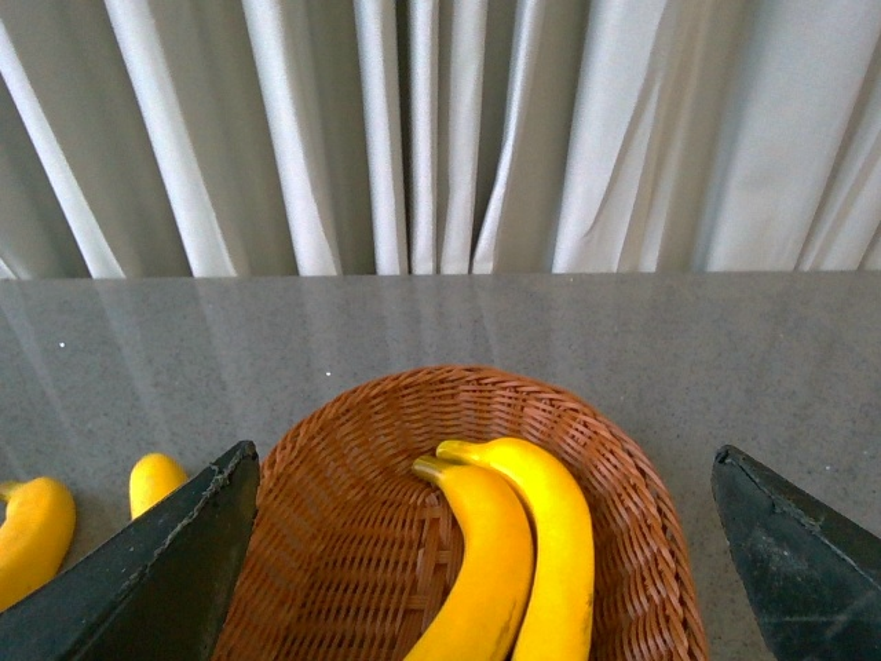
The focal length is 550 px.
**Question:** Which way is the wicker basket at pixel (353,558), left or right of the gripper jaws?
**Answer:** Left

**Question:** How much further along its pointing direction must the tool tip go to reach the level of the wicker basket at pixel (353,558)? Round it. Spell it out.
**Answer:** Fourteen centimetres

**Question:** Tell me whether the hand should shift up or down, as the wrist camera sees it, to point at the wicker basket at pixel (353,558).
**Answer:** Down

